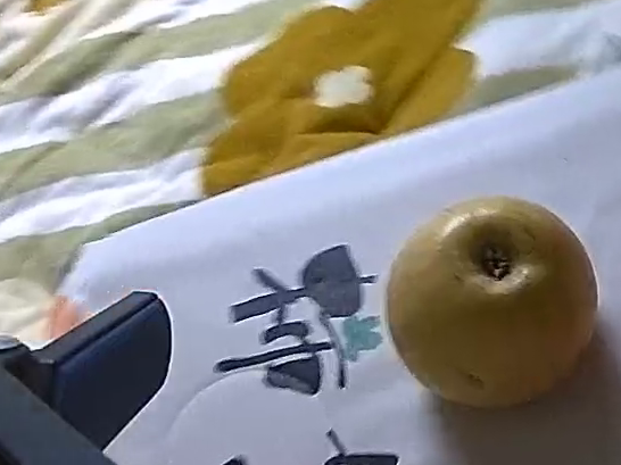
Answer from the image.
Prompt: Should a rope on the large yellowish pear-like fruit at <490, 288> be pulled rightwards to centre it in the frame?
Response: no

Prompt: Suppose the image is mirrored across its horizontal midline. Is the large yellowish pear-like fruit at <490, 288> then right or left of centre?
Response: right

